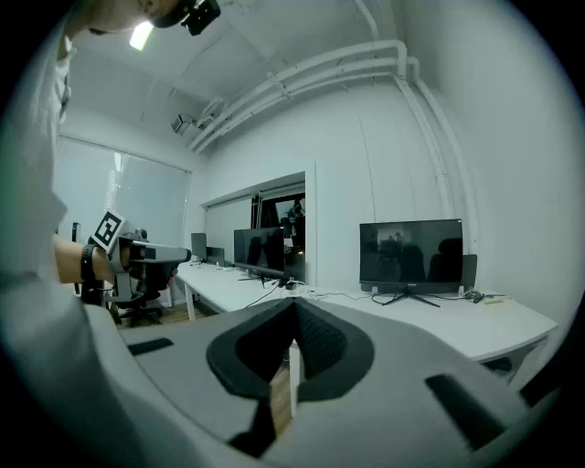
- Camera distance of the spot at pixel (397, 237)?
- 68 centimeters
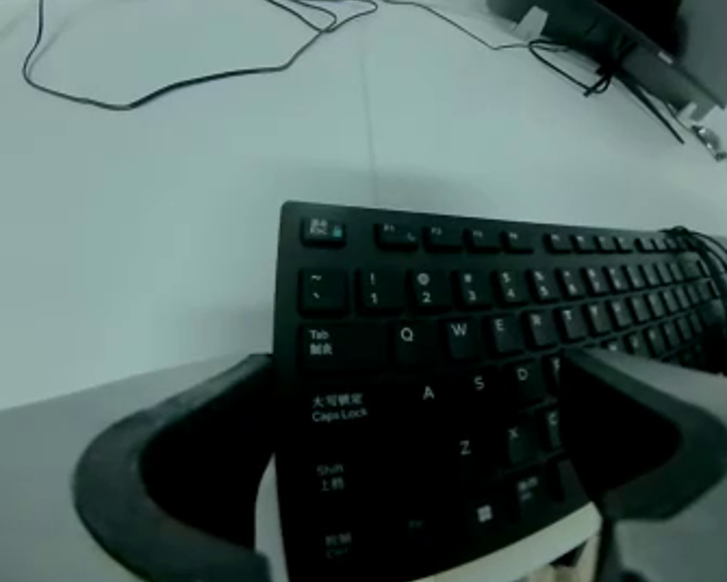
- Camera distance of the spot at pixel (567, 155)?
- 25 centimeters
